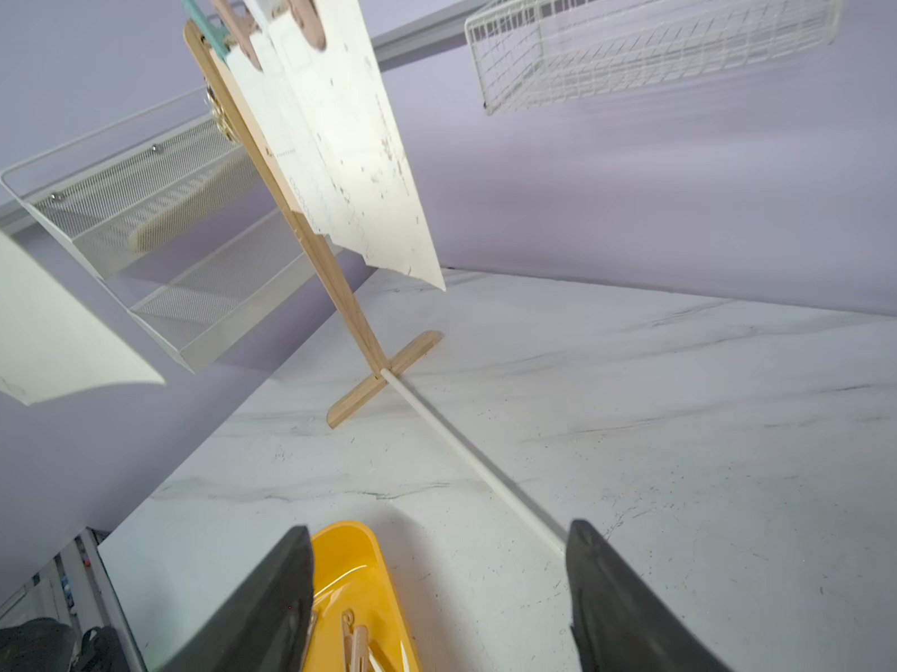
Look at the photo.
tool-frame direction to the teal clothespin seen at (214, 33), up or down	up
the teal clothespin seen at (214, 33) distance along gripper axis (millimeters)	287
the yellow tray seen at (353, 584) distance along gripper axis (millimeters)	183
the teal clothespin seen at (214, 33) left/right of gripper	left
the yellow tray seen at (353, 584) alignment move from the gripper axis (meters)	left 0.089; down 0.320
